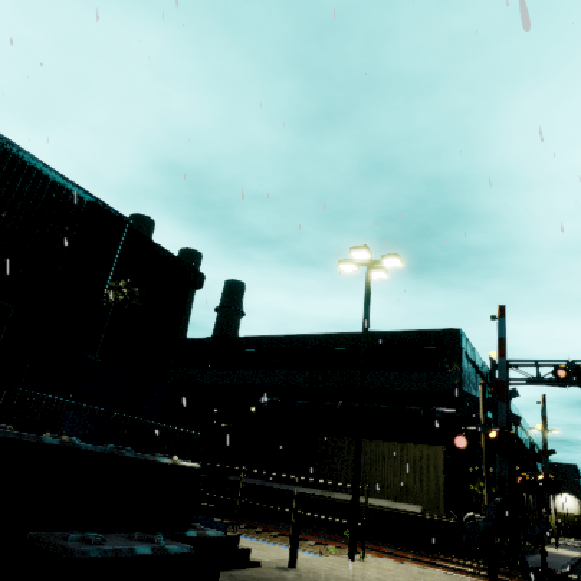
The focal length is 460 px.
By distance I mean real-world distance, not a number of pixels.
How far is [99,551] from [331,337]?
25.8 meters

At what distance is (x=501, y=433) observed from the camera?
42.9 feet

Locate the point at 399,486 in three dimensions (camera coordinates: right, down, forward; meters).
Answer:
(4.65, 8.38, 20.85)

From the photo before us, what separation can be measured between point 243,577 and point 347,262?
11.3 metres

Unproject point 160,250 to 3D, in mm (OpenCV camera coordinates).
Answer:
(-6011, -1879, 20904)

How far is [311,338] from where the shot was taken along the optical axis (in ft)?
102

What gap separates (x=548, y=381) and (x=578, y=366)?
1480 millimetres

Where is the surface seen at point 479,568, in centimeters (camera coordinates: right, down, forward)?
(593, 868, 1552)

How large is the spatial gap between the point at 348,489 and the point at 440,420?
595 cm

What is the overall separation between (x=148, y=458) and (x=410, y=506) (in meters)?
16.3

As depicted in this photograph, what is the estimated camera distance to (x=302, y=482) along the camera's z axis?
23.0m

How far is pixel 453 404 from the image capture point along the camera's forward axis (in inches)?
997

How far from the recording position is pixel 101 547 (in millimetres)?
5275

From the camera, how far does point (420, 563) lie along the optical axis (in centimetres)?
1560

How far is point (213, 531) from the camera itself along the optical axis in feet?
27.3

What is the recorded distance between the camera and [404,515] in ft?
66.3

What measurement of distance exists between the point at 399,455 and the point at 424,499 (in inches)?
77.6

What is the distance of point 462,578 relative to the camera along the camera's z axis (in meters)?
14.6
